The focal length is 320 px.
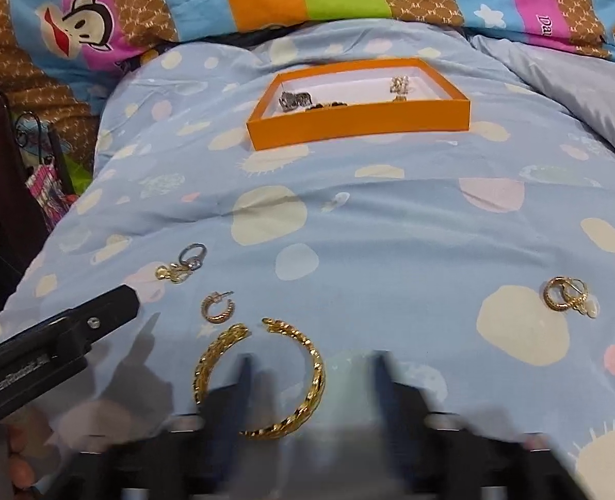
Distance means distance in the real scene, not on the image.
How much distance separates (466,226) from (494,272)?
3.5cm

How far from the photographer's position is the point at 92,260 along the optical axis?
236 mm

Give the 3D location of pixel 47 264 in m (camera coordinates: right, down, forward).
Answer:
(-0.280, 0.007, 0.260)

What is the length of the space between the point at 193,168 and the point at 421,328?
0.265m

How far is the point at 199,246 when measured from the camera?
0.208 metres

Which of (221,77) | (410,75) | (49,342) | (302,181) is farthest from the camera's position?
(221,77)

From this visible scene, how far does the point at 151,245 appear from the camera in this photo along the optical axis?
0.225m

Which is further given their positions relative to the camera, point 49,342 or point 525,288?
point 525,288

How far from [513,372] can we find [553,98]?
392 millimetres

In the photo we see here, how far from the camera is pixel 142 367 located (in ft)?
0.483

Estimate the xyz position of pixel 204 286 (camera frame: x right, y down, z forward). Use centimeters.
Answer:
(-6.0, 2.0, 18.0)

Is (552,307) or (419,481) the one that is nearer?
(419,481)

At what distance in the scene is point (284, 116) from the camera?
270mm

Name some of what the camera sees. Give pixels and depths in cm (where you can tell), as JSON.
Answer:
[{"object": "orange tray", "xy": [363, 117], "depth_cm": 26.3}, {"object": "gold chain bangle", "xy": [283, 385]}, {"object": "small gold hoop earring", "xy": [217, 308]}]

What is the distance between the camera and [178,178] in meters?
0.295

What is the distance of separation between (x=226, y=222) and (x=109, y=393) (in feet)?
0.446

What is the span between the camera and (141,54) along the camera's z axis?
529 millimetres

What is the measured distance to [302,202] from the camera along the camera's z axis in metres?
0.208
